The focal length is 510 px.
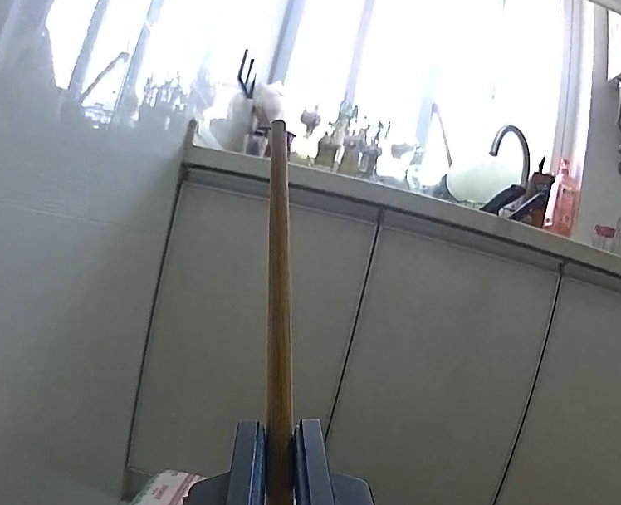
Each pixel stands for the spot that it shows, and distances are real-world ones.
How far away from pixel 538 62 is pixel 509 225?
3.687 ft

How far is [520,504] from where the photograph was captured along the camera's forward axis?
0.969 m

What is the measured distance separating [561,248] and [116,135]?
866mm

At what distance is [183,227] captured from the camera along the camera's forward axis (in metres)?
1.004

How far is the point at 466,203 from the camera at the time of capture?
1393 millimetres

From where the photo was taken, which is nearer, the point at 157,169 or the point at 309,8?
the point at 157,169

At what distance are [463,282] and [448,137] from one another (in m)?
0.856

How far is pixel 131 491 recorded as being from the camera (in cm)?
99.1

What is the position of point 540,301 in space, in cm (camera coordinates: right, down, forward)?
(48.1, 9.3, 98.5)

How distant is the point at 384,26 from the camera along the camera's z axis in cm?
176.0

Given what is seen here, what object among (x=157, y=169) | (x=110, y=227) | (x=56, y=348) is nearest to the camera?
(x=56, y=348)

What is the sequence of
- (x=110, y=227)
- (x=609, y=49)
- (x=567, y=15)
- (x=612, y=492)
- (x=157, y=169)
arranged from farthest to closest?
(x=567, y=15), (x=609, y=49), (x=612, y=492), (x=157, y=169), (x=110, y=227)

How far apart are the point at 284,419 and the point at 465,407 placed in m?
0.962

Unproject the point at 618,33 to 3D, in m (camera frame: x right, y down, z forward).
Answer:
(1.097, -0.806, 1.462)

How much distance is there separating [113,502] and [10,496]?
47.6cm

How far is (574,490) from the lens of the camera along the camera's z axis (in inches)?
38.08

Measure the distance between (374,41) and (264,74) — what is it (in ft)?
1.513

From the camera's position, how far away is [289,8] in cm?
171.1

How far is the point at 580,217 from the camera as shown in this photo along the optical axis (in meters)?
1.545

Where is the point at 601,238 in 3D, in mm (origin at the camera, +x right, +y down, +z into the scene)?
(971, -68, 1508)

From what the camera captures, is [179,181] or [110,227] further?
[179,181]

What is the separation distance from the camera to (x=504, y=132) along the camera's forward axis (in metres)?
1.312

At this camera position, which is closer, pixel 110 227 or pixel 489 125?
pixel 110 227
